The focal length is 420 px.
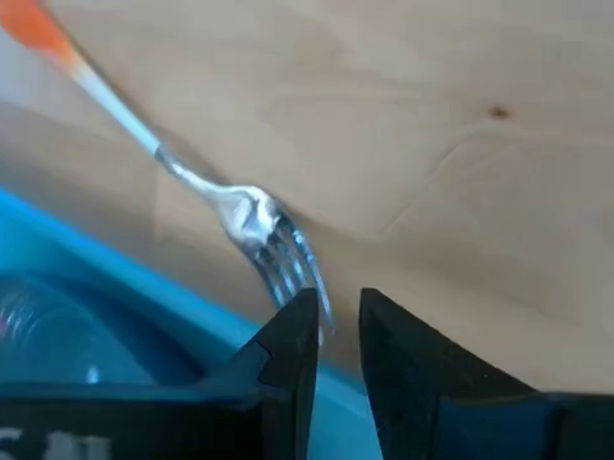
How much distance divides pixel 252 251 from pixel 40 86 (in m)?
0.131

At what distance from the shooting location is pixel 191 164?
0.496 feet

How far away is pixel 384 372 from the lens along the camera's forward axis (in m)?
0.081

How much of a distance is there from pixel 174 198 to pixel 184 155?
18 millimetres

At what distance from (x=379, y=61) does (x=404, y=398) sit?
0.084 metres

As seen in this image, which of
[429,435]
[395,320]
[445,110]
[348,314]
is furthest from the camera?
[348,314]

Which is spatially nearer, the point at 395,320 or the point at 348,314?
the point at 395,320

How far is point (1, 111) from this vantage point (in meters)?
0.204

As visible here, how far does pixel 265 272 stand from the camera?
0.143 meters

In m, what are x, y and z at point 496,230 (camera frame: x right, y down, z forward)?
(0.049, 0.000, 0.107)

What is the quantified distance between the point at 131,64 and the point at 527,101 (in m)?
0.134

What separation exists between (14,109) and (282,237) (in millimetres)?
160

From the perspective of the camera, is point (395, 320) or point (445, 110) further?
point (445, 110)

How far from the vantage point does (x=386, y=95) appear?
11.2 centimetres

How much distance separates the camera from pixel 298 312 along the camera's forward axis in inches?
3.43

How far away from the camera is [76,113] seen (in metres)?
0.176

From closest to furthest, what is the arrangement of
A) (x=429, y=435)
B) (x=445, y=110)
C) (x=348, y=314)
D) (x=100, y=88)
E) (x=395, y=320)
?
(x=429, y=435) < (x=395, y=320) < (x=445, y=110) < (x=348, y=314) < (x=100, y=88)

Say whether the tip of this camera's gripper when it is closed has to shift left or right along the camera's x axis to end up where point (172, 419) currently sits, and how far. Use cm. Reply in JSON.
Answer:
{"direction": "left", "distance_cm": 2.0}

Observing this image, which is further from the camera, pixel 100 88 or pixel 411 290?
pixel 100 88

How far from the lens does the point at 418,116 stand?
109 millimetres

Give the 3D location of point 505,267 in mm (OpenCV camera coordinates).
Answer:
(51, 10, 108)

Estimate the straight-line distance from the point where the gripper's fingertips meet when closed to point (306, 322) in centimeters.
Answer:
2.9

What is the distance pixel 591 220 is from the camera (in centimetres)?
9.6

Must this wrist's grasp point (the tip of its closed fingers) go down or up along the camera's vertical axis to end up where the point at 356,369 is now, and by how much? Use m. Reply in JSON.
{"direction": "down", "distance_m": 0.026}

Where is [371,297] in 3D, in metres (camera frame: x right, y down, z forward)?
(0.015, 0.016, 0.099)

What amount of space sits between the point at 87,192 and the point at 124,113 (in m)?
0.047

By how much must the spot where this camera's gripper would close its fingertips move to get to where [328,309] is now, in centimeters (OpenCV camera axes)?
(-0.1, 0.6, 2.6)
